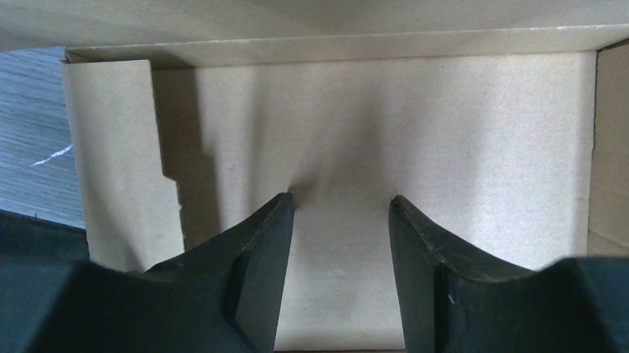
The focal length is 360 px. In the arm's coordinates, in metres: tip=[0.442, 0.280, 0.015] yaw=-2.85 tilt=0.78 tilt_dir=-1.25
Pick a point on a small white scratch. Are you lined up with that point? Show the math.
Small white scratch: pixel (59, 153)
Spot straight below the gripper: (338, 202)
Error right in the image ≈ -0.121 m
Error up in the image ≈ 0.021 m
Image right, in the arm's axes = (cos(yaw), sin(yaw)) = (cos(-2.85), sin(-2.85)) = (-0.958, -0.287)
Image up, in the arm's axes = (-sin(yaw), cos(yaw)) = (0.287, -0.958)
Move = error right * image right + error up * image up = -0.121 * (-0.958, -0.287) + 0.021 * (0.287, -0.958) = (0.122, 0.015) m
Target = tip + move = (0.442, 0.280) + (0.122, 0.015) = (0.564, 0.295) m
Length of the move = sqrt(0.122^2 + 0.015^2) = 0.123 m
Lined up (within 0.02 m)? 0.123 >= 0.02, so no
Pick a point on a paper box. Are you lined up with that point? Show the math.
Paper box: pixel (452, 83)
Spot straight below the gripper: (338, 202)
Error right in the image ≈ 0.046 m
Error up in the image ≈ 0.049 m
Image right, in the arm's axes = (cos(yaw), sin(yaw)) = (cos(-2.85), sin(-2.85)) = (-0.958, -0.287)
Image up, in the arm's axes = (-sin(yaw), cos(yaw)) = (0.287, -0.958)
Move = error right * image right + error up * image up = 0.046 * (-0.958, -0.287) + 0.049 * (0.287, -0.958) = (-0.030, -0.060) m
Target = tip + move = (0.442, 0.280) + (-0.030, -0.060) = (0.412, 0.220) m
Length of the move = sqrt((-0.030)^2 + (-0.060)^2) = 0.067 m
Lined up (within 0.02 m)? 0.067 >= 0.02, so no
